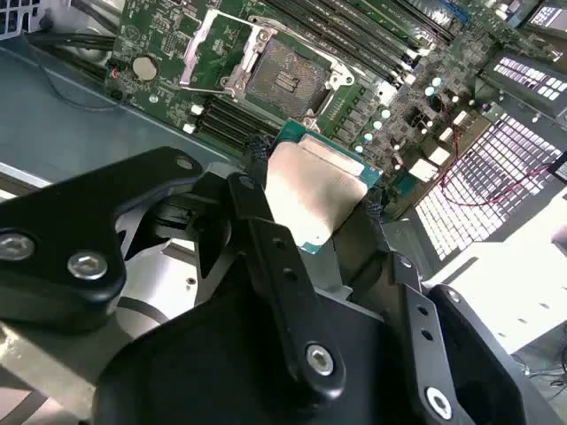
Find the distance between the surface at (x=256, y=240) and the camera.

8.4 cm.

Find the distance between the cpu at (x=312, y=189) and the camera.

14.3 cm.

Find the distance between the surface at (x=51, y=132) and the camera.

24.9 cm.

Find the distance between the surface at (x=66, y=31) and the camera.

30.7 cm.

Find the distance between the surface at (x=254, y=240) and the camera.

8.4 cm.

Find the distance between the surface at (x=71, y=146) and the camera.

24.8 cm.

